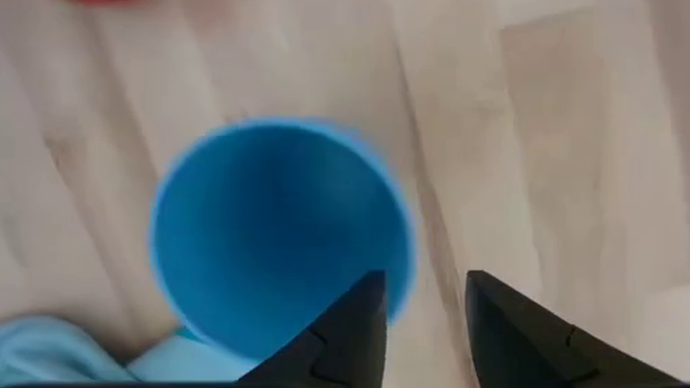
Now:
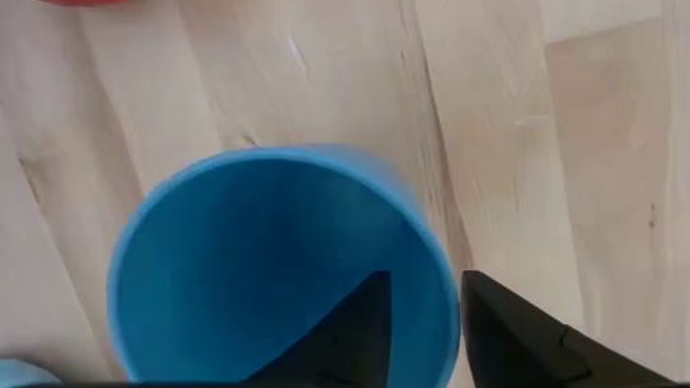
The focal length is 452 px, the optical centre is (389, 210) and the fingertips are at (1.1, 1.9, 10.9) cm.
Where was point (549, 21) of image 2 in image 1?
[504, 9]
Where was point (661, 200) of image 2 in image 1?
[602, 166]
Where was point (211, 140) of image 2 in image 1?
[213, 117]
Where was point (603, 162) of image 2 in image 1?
[553, 133]
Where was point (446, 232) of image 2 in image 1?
[418, 191]
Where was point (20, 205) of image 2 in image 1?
[47, 182]
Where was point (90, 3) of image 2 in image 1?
[104, 1]
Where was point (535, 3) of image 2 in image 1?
out of view
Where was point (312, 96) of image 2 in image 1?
[299, 78]
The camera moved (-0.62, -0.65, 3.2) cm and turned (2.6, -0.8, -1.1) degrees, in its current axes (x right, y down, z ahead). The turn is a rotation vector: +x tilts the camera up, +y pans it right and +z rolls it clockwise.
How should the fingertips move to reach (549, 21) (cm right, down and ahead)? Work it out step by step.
In image 1: (504, 9)
Lens distortion: small
With the camera's turn undone = (504, 9) rotated by (-2.6, 0.8, 1.1) degrees = (512, 35)
Disparity in x = 512 − 549 = -37 px
Pixels from centre = 512 − 389 = 123 px
Depth = (focal length × move right − pixels from centre × move ahead) ÷ disparity = (452 × (-0.62) − 123 × 3.2) ÷ (-37) = (-280.24 − 393.6) ÷ (-37) = -673.84 ÷ (-37) = 18.2 cm
Right of the camera = (x − centre x) × depth ÷ focal length = (549 − 389) × 18.2 ÷ 452 = 6.4 cm
Down from the camera = (y − centre y) × depth ÷ focal length = (21 − 210) × 18.2 ÷ 452 = -7.6 cm
From the fingertips = (right, down, depth) − fingertips = (6.4, -7.6, 18.2) − (1.1, 1.9, 10.9) = (5.3, -9.5, 7.3) cm
Between the fingers? no
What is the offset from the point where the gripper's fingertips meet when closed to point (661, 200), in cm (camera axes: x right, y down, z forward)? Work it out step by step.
In image 1: (602, 166)
Lens distortion: small
With the camera's turn undone = (602, 166) rotated by (-2.6, 0.8, 1.1) degrees = (610, 191)
Disparity in x = 610 − 661 = -51 px
Pixels from centre = 610 − 389 = 221 px
Depth = (focal length × move right − pixels from centre × move ahead) ÷ disparity = (452 × (-0.62) − 221 × 3.2) ÷ (-51) = (-280.24 − 707.2) ÷ (-51) = -987.44 ÷ (-51) = 19.4 cm
Right of the camera = (x − centre x) × depth ÷ focal length = (661 − 389) × 19.4 ÷ 452 = 11.7 cm
Down from the camera = (y − centre y) × depth ÷ focal length = (200 − 210) × 19.4 ÷ 452 = -0.4 cm
From the fingertips = (right, down, depth) − fingertips = (11.7, -0.4, 19.4) − (1.1, 1.9, 10.9) = (10.6, -2.3, 8.5) cm
Between the fingers? no
